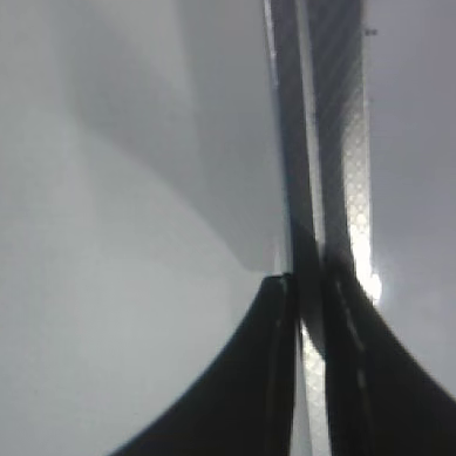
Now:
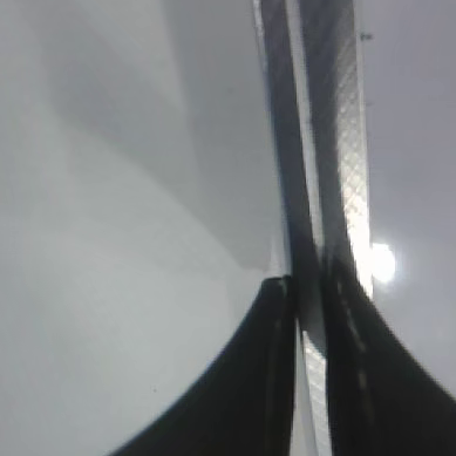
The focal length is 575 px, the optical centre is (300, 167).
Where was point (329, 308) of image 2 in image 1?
on the gripper
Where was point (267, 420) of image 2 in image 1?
on the gripper
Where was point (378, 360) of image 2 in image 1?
on the gripper
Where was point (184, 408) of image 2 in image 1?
on the gripper
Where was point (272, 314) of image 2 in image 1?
on the gripper
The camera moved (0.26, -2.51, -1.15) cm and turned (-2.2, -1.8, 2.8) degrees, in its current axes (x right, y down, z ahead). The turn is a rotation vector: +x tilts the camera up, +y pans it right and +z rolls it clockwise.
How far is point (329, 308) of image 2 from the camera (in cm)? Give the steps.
In image 1: it moves with the camera, so can't triangulate
Depth ~ 10.2 cm
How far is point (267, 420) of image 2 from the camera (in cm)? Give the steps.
In image 1: it moves with the camera, so can't triangulate
Depth ~ 7.2 cm
